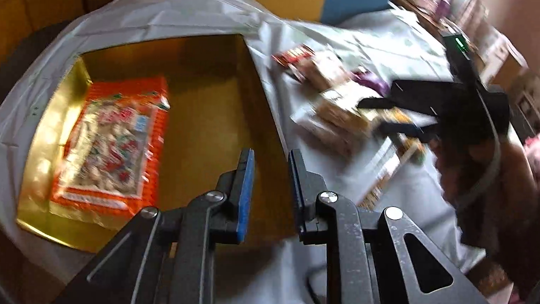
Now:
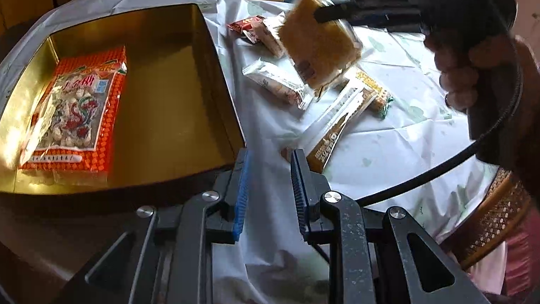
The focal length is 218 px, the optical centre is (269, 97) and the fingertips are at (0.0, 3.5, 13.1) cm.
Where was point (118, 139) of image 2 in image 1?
[163, 186]
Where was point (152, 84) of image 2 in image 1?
[197, 126]
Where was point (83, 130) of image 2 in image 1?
[124, 174]
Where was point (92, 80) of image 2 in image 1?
[130, 115]
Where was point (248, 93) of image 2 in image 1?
[297, 140]
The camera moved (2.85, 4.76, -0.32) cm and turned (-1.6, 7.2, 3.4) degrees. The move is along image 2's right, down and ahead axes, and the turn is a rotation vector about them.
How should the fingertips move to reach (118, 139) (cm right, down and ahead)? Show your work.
Match in image 1: (163, 186)
Lens distortion: too large to triangulate
Depth ~ 17.7 cm
Right of the camera ~ -15.1 cm
Down from the camera ~ 4.1 cm
From the fingertips = (right, down, depth) - fingertips = (-15.1, 4.1, 17.7) - (0.0, 3.5, 13.1) = (-15.1, 0.6, 4.6) cm
Between the fingers? no
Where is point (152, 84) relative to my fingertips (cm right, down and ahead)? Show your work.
Match in image 1: (197, 126)
Lens distortion: too large to triangulate
Depth ~ 23.7 cm
Right of the camera ~ -14.2 cm
Down from the camera ~ -1.6 cm
From the fingertips = (right, down, depth) - fingertips = (-14.2, -1.6, 23.7) - (0.0, 3.5, 13.1) = (-14.2, -5.1, 10.6) cm
Between the fingers? no
